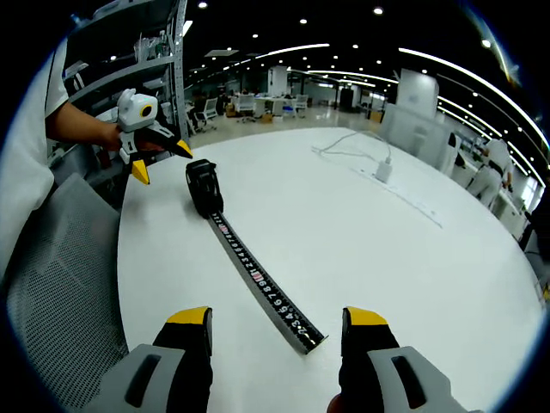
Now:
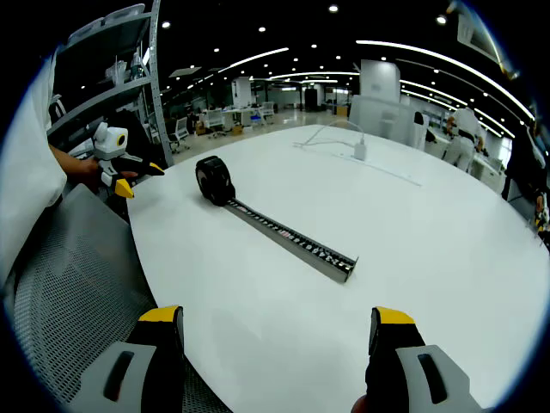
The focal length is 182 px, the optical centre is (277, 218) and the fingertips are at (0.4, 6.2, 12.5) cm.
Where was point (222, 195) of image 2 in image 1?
[207, 207]
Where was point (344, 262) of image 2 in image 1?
[311, 334]
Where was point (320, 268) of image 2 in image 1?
[282, 328]
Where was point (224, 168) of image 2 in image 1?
[211, 177]
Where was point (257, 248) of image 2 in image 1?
[225, 279]
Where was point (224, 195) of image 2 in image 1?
[209, 208]
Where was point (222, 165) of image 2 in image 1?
[208, 174]
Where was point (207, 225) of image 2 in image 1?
[186, 239]
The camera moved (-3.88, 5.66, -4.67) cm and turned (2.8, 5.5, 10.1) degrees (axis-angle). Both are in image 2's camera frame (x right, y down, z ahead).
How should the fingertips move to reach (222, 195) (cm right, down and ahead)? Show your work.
Same point in image 1: (207, 207)
Lens distortion: small
Corrected for the turn = (207, 207) rotated by (-2.8, -5.5, -10.1) degrees = (186, 230)
Disparity in x = 186 - 222 = -36 px
Pixels from centre = 186 - 277 = -91 px
Depth = (focal length · move right - pixels from centre · move ahead) / disparity = (182 · (-3.88) - (-91) · (-4.67)) / (-36) = (-706.16 - 424.97) / (-36) = -1131.13 / (-36) = 31.4 cm
Right of the camera ≈ -9.9 cm
Down from the camera ≈ -4.1 cm
From the fingertips = (right, down, depth) - fingertips = (-9.9, -4.1, 31.4) - (0.4, 6.2, 12.5) = (-10.3, -10.3, 18.9) cm
Would closing now pinch that exact spot? no
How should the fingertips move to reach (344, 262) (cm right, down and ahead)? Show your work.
Same point in image 1: (311, 334)
Lens distortion: too large to triangulate
Depth by eye ≈ 19.4 cm
Right of the camera ≈ 7.6 cm
Down from the camera ≈ 4.9 cm
From the fingertips = (right, down, depth) - fingertips = (7.6, 4.9, 19.4) - (0.4, 6.2, 12.5) = (7.2, -1.3, 6.9) cm
Would closing now pinch that exact spot? no
